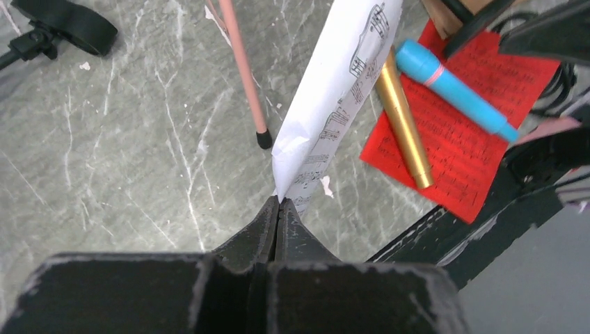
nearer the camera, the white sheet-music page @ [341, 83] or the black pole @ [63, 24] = the white sheet-music page
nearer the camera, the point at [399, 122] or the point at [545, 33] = the point at [545, 33]
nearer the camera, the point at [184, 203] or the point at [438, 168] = the point at [184, 203]
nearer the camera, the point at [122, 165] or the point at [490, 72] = the point at [122, 165]
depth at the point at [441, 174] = 46.0 cm
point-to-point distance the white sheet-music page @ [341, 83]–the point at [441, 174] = 39.7 cm
